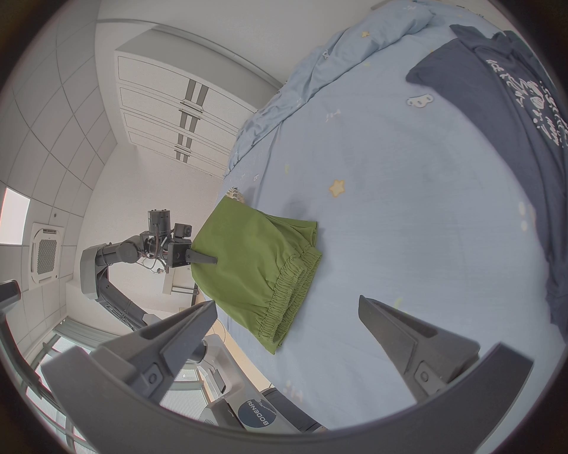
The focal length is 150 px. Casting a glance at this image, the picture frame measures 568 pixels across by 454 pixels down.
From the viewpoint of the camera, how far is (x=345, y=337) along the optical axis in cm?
18.0

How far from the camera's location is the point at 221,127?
1.349 m

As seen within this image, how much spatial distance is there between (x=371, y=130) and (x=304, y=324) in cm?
38.1

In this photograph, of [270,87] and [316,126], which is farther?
[270,87]

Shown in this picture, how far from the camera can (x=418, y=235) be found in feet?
0.493

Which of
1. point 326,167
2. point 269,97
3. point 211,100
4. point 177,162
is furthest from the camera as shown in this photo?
point 177,162

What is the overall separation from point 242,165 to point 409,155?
36.19 inches

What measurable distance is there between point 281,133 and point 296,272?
58.2 cm

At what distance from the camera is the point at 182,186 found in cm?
239.7

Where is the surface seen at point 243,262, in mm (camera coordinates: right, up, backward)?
(-76, -68, -288)

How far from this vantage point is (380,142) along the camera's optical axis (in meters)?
0.222

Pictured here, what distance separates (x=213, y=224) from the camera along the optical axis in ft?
1.032

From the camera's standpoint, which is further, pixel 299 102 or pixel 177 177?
pixel 177 177

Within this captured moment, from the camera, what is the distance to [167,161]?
2.071 metres

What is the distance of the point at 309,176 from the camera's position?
0.354 meters

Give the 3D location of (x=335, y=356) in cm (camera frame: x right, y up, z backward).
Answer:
(7.7, -19.0, -17.9)

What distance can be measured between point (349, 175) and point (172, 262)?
1.269 ft

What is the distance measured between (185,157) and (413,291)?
8.760ft

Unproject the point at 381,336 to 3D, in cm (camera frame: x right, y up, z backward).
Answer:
(5.1, -5.7, -6.1)

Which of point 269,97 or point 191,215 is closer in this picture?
point 269,97

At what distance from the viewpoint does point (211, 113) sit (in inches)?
46.46

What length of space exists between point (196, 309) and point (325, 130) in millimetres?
444

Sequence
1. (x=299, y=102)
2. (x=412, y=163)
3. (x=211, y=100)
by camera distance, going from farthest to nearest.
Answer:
(x=211, y=100) > (x=299, y=102) > (x=412, y=163)
